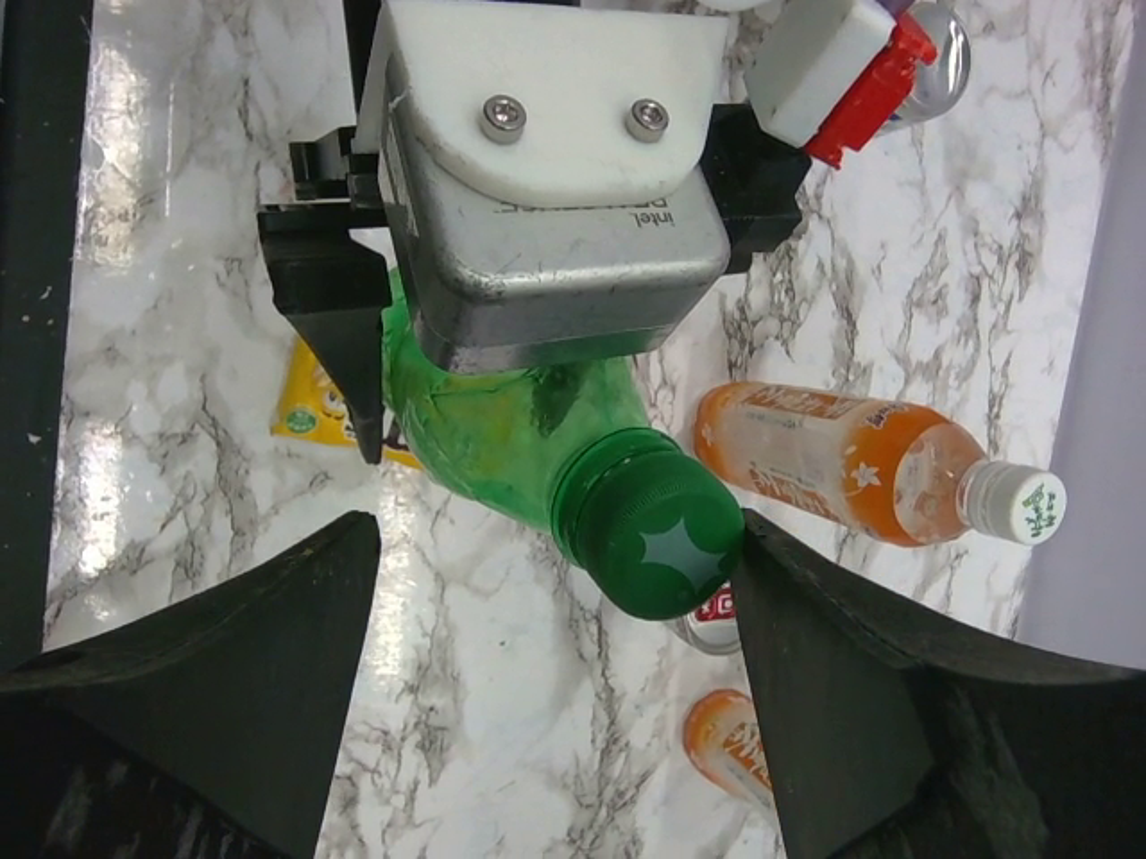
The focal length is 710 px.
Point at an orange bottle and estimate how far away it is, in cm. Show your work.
Pixel: (889, 469)
Edges: (856, 526), (902, 404)
Span in the image = sqrt((902 - 856)^2 + (526 - 404)^2) = 130 px
True span ≈ 6.0 cm
Depth = focal length * true span / span in the image = 710 * 6.0 / 130 = 32.8 cm
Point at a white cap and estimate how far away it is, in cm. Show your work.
Pixel: (1012, 501)
Edges: (1003, 538), (1021, 465)
Span in the image = sqrt((1021 - 1003)^2 + (538 - 465)^2) = 75 px
True span ≈ 2.9 cm
Depth = focal length * true span / span in the image = 710 * 2.9 / 75 = 27.5 cm
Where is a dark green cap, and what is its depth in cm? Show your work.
Pixel: (641, 518)
Edges: (581, 456), (715, 590)
Span in the image = sqrt((715 - 581)^2 + (590 - 456)^2) = 190 px
True span ≈ 3.5 cm
Depth = focal length * true span / span in the image = 710 * 3.5 / 190 = 13.1 cm
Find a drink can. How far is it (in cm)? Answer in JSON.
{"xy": [706, 627], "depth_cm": 33.0}
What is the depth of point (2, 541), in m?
0.34
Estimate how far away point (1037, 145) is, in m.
0.54
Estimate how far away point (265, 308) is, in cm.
36.7
